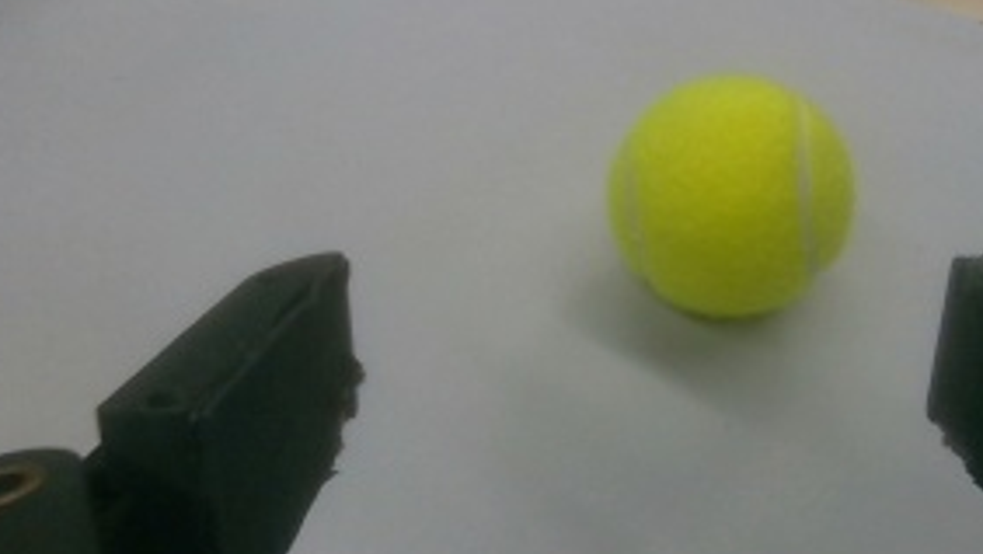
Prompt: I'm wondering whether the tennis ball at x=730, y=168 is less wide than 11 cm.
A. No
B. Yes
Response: B

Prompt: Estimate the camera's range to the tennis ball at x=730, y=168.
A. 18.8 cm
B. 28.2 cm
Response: A

